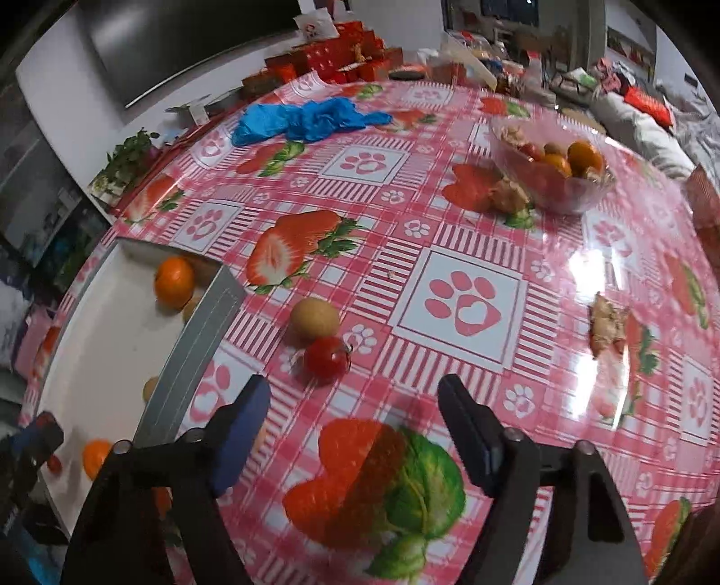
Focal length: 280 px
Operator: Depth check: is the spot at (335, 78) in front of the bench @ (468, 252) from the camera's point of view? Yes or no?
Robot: No.
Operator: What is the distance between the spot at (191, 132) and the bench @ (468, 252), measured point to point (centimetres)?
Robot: 177.9 cm.
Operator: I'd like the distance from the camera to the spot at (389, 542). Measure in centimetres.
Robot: 10.0 cm.
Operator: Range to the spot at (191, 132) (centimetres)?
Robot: 120.3 cm.
